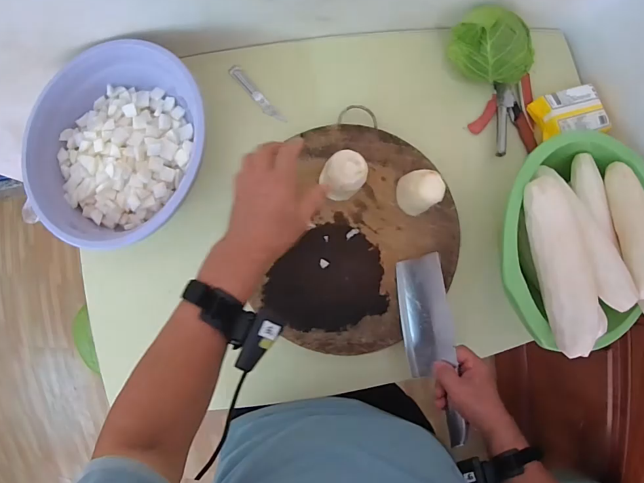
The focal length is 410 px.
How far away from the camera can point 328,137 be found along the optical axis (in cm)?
57.2

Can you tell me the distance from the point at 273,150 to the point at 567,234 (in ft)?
1.24

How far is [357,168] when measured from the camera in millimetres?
493

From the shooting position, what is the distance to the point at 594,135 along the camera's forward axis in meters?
0.51

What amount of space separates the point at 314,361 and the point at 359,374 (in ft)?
0.28

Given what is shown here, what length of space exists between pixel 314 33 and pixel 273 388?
2.036 ft

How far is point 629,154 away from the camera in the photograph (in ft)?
1.64

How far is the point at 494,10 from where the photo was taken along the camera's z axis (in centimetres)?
50.6

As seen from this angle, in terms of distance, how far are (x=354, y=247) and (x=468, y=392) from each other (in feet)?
0.84

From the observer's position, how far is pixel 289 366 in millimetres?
728

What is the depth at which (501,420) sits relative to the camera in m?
0.43

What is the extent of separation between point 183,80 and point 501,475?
65.8 cm

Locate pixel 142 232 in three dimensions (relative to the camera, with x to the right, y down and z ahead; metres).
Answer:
(-0.244, -0.006, 0.512)

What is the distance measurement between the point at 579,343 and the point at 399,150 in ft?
1.26

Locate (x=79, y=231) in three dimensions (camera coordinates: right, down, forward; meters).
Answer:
(-0.356, -0.002, 0.519)

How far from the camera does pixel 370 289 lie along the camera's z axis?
0.57m

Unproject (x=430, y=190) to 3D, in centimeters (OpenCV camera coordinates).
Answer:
(13.9, -6.3, 49.9)

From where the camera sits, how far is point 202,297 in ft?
1.19
